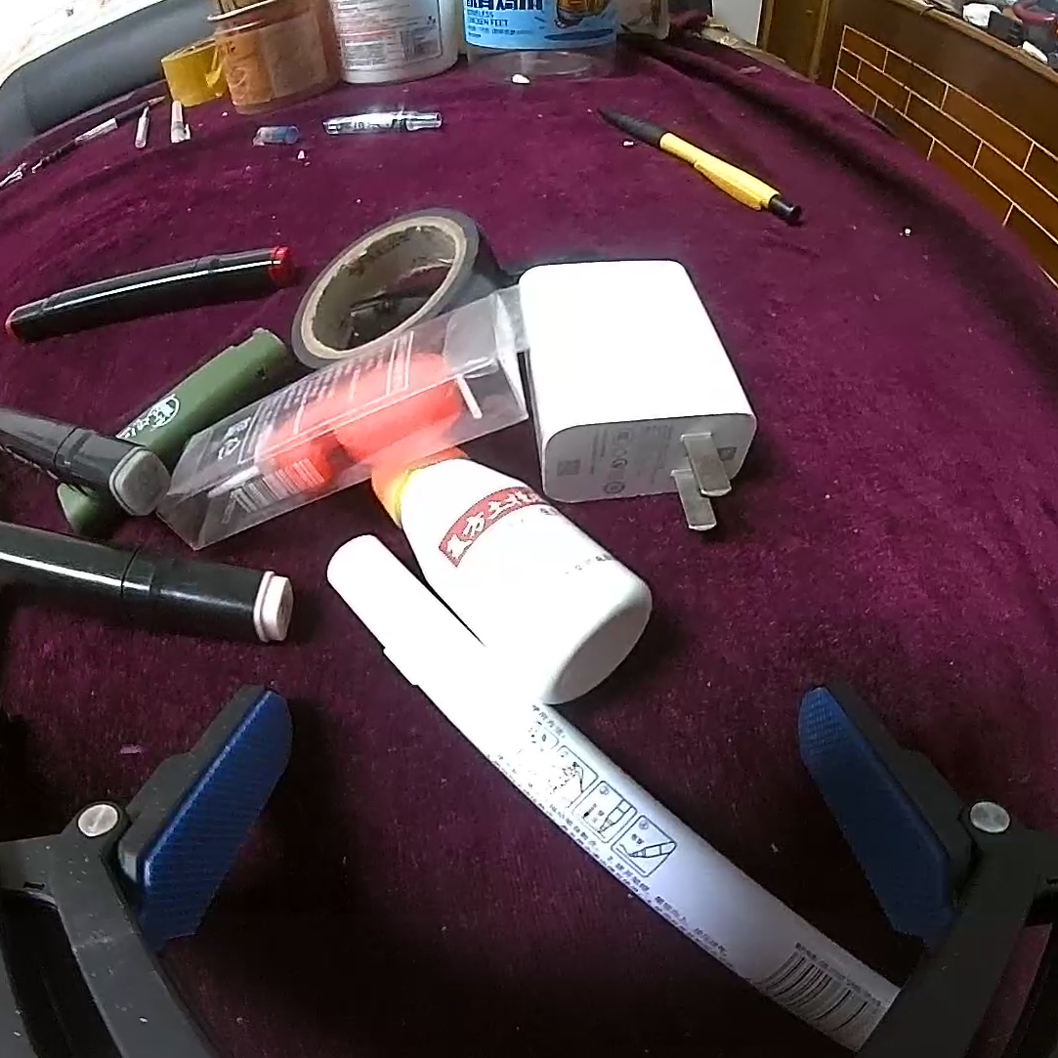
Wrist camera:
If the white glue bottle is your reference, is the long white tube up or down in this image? down
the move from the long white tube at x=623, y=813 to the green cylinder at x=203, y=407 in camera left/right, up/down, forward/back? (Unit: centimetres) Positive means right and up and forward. [-10.6, +7.8, +5.4]
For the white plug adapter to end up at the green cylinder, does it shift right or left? left
